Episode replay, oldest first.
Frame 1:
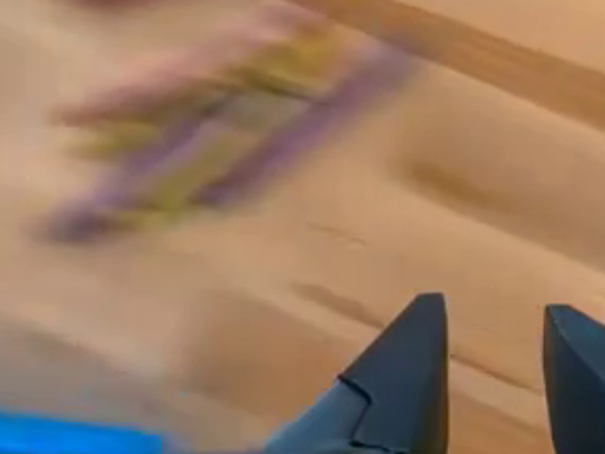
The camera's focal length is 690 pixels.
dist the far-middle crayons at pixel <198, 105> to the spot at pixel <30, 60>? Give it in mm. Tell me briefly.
approx 62 mm
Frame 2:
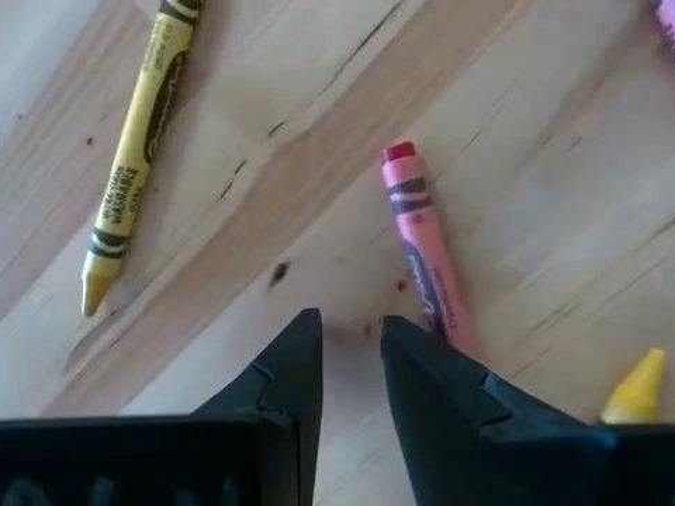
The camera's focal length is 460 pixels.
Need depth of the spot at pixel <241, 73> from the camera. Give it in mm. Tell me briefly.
109 mm from the camera.
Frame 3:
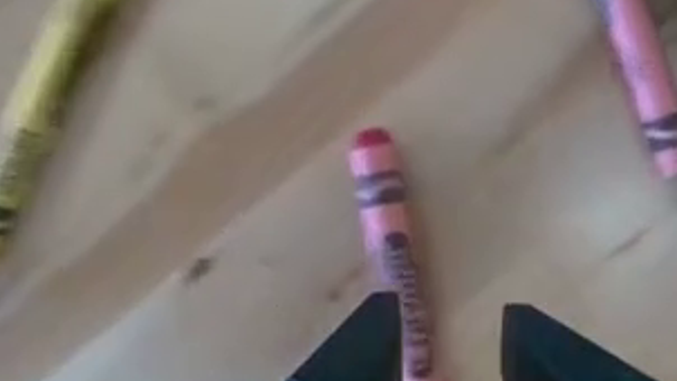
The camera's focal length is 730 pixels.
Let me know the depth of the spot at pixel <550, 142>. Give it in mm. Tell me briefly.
The depth is 143 mm.
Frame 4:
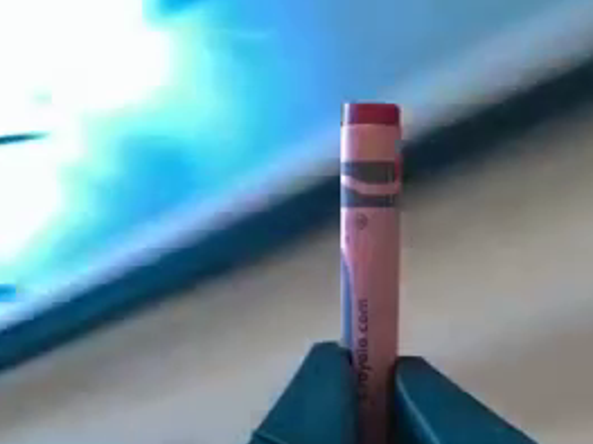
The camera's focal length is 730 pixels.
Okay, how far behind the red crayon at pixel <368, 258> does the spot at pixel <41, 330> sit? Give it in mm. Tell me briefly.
About 317 mm.
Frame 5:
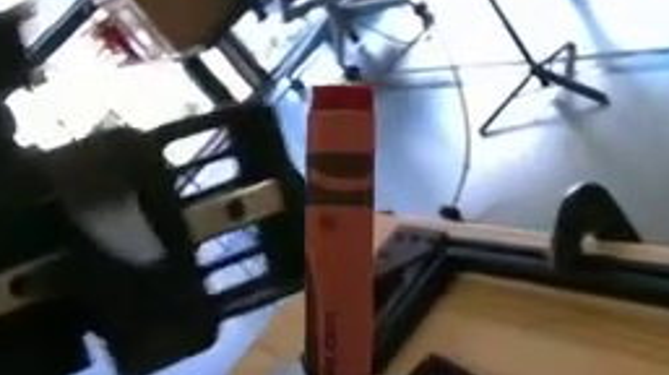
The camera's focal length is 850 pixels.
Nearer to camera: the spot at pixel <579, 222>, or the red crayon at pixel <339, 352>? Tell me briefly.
It's the red crayon at pixel <339, 352>.
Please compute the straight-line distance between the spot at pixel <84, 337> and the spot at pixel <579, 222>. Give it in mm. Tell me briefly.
Approximately 425 mm.
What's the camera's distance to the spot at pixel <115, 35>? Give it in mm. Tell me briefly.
Its depth is about 2960 mm.
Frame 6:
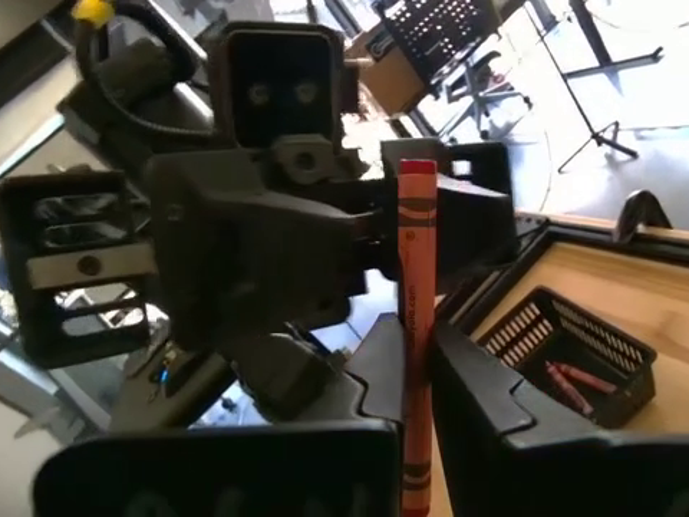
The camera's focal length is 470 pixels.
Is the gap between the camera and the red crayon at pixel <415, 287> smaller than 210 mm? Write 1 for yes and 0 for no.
1
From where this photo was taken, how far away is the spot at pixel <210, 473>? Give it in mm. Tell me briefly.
It's 36 mm away.
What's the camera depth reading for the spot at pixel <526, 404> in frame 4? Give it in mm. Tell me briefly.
The depth is 234 mm.
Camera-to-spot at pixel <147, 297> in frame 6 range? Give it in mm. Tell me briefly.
About 164 mm from the camera.
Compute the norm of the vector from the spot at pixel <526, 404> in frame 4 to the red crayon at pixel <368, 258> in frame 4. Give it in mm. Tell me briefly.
roughly 162 mm
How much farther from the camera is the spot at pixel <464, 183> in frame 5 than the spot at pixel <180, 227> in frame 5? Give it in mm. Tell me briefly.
Around 2366 mm deeper.
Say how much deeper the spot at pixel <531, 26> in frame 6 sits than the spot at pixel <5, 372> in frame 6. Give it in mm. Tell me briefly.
That's about 713 mm.
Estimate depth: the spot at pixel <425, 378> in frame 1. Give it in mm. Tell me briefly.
Depth: 75 mm.
